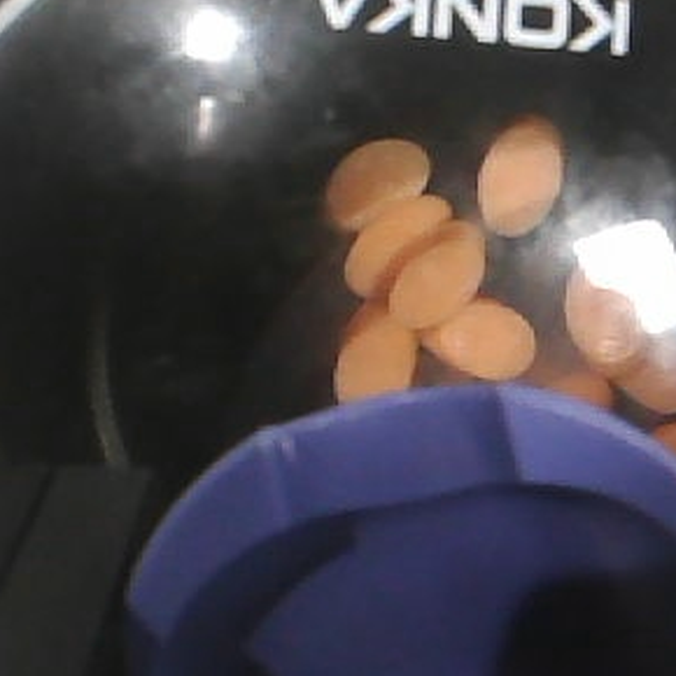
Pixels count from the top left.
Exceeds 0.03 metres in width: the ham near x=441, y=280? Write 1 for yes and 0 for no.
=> 0
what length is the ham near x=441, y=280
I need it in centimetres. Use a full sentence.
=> Measured along its longest side, the ham near x=441, y=280 is about 2.5 centimetres.
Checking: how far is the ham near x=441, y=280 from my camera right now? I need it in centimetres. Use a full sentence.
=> In camera coordinates, the ham near x=441, y=280 has a depth of 24.3 centimetres.
